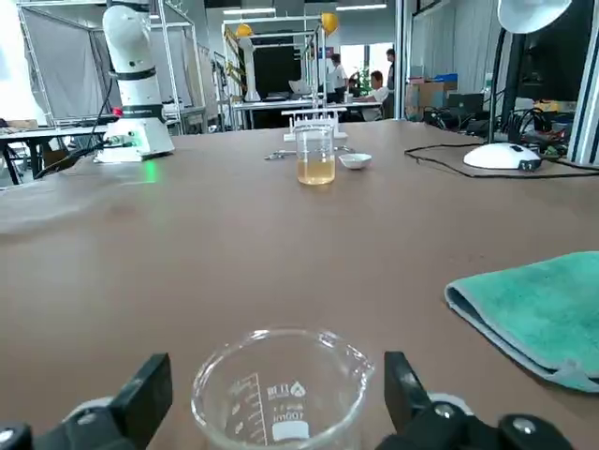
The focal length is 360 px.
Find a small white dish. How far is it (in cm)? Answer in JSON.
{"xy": [357, 161], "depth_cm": 73.7}
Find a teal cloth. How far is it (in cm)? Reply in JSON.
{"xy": [537, 309], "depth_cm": 24.7}
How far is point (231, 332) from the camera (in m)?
0.267
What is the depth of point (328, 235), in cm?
43.2
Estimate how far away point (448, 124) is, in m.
1.375
